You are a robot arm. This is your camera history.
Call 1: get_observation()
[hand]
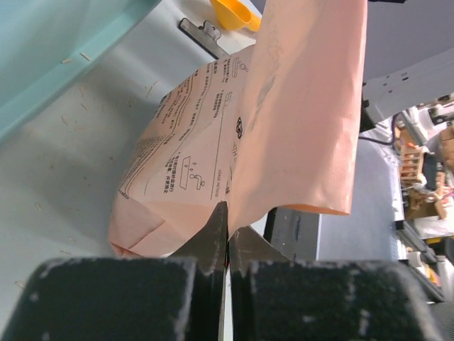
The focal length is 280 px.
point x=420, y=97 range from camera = 17.0 in
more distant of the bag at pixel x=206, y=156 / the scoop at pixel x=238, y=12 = the scoop
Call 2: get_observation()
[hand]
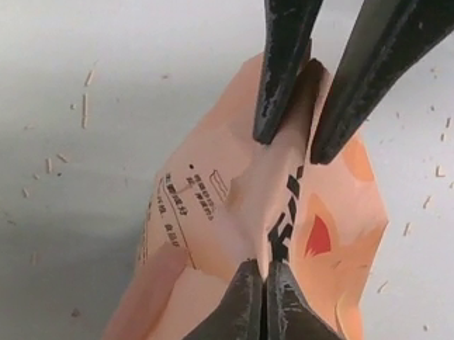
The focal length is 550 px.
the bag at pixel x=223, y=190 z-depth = 7.2 in
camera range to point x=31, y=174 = 11.8 in
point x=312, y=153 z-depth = 6.2 in
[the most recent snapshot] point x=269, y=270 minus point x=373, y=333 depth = -6.9 in
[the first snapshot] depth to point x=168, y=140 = 9.2 in
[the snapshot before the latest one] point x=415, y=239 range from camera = 32.7 in
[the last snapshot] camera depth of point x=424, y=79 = 15.0 in
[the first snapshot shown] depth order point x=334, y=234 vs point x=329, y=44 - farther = point x=334, y=234
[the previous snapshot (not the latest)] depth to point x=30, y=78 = 7.0 in
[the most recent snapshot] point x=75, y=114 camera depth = 12.4 in
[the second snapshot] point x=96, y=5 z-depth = 13.4 in
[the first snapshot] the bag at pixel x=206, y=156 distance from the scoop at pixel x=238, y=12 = 17.3 in
